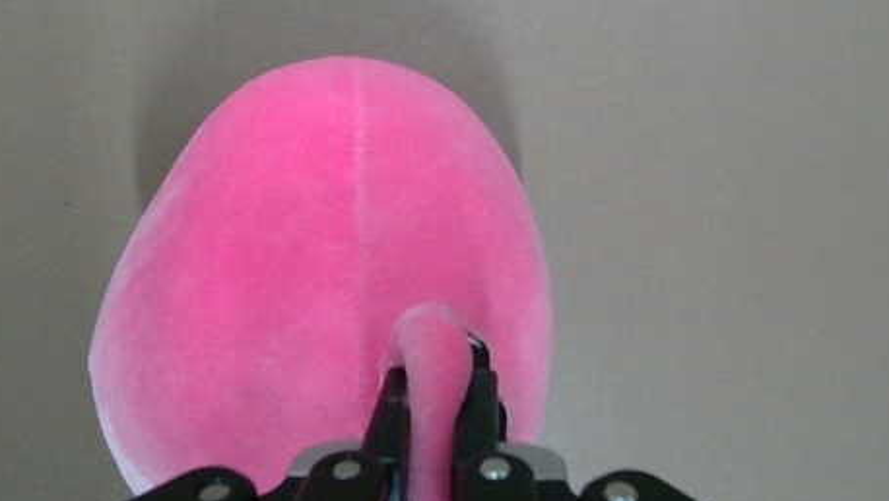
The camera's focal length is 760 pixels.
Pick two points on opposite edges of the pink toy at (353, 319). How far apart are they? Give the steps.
Real span ≈ 12.2 cm
Opposite edges: (142, 217), (542, 411)
Span in the image = sqrt((542 - 142)^2 + (411 - 217)^2) = 445 px
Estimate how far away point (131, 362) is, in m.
0.180
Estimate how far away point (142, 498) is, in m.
0.110
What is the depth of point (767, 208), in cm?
33.0
